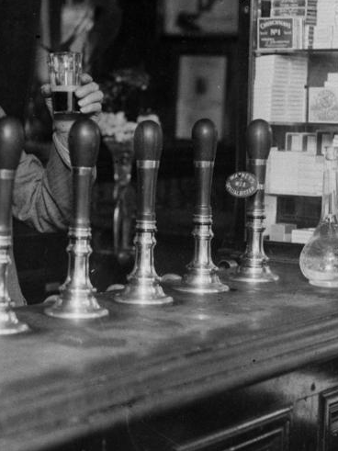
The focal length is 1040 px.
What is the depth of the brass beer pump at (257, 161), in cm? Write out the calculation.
Edges: (256, 119), (255, 285)
Physical size: about 37.7 cm
Size in pixels = sqrt((256 - 255)^2 + (285 - 119)^2) = 166 px
Distance from the camera = focal length * physical size / size in pixels = 1040 * 37.7 / 166 = 236.2 cm
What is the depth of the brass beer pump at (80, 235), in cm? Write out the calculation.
Edges: (76, 120), (75, 320)
Physical size: about 34.8 cm
Size in pixels = sqrt((76 - 75)^2 + (320 - 120)^2) = 200 px
Distance from the camera = focal length * physical size / size in pixels = 1040 * 34.8 / 200 = 181.0 cm
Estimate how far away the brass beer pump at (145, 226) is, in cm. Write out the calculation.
Edges: (141, 122), (151, 305)
Physical size: about 35.1 cm
Size in pixels = sqrt((151 - 141)^2 + (305 - 122)^2) = 183 px
Distance from the camera = focal length * physical size / size in pixels = 1040 * 35.1 / 183 = 199.5 cm
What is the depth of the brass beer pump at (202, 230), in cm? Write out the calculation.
Edges: (198, 120), (210, 294)
Physical size: about 36.2 cm
Size in pixels = sqrt((210 - 198)^2 + (294 - 120)^2) = 174 px
Distance from the camera = focal length * physical size / size in pixels = 1040 * 36.2 / 174 = 216.4 cm
